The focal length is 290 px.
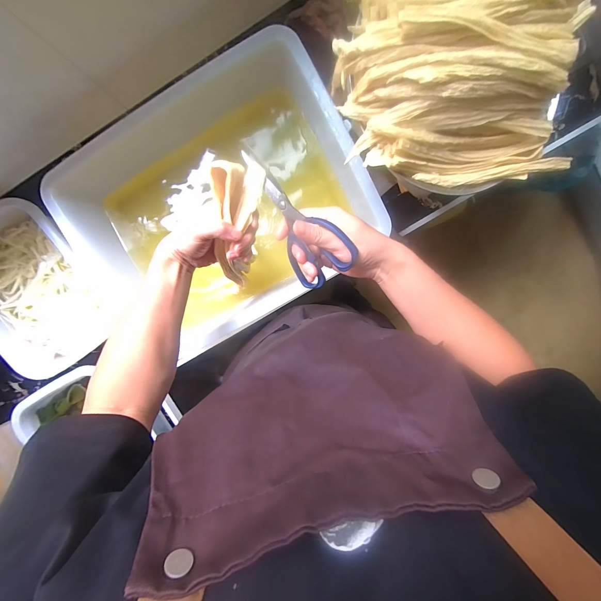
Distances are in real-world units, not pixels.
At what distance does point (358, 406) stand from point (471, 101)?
37.9 cm

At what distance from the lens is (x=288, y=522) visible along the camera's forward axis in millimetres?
160

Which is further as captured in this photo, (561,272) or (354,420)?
(561,272)

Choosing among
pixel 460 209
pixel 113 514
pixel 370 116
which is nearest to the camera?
pixel 113 514

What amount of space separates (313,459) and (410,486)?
6.7 cm

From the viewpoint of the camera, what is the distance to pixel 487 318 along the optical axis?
35.3 cm

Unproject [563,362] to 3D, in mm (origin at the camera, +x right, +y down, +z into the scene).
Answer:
(1379, 323, 1514)

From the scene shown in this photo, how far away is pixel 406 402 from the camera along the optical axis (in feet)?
0.754

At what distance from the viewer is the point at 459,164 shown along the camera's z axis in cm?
41.6

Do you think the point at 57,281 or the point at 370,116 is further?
the point at 57,281

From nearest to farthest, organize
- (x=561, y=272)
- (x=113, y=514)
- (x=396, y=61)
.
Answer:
(x=113, y=514) < (x=396, y=61) < (x=561, y=272)

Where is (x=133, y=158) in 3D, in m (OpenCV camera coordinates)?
(-0.330, -0.282, 0.572)

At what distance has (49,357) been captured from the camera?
64.2cm

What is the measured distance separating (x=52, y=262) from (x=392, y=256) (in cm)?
67.7

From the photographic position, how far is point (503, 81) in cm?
33.0

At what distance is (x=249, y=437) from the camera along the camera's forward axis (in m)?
0.223

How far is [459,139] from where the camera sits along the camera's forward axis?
1.277ft

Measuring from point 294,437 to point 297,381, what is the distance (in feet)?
0.215

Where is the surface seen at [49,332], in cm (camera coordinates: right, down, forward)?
(-55.9, 7.2, 64.3)

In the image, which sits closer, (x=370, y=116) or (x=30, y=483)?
(x=30, y=483)

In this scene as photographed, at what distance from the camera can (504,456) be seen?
18.3cm

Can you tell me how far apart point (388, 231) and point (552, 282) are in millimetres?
1437

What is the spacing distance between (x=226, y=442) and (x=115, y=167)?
1.901ft
